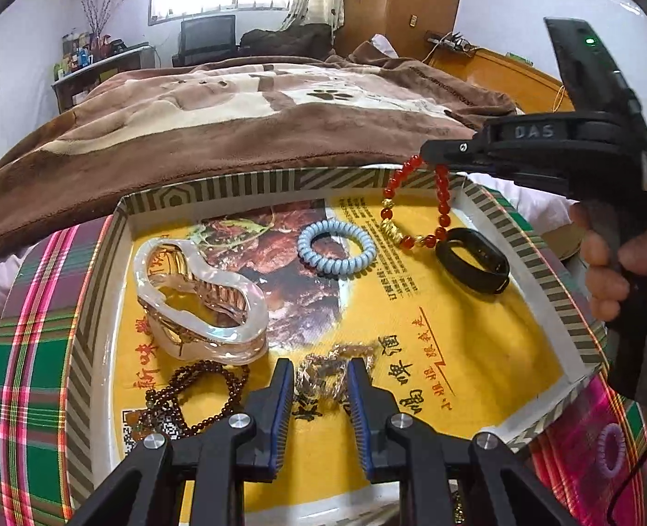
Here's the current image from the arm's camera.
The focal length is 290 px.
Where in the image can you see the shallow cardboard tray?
x=251, y=184

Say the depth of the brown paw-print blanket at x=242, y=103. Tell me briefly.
Roughly 0.585 meters from the viewpoint.

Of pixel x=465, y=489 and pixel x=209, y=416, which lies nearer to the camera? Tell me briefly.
Pixel x=465, y=489.

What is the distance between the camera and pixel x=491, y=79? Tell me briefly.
1.171 meters, roughly.

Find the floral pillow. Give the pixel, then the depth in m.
No floral pillow in view, so I can't say.

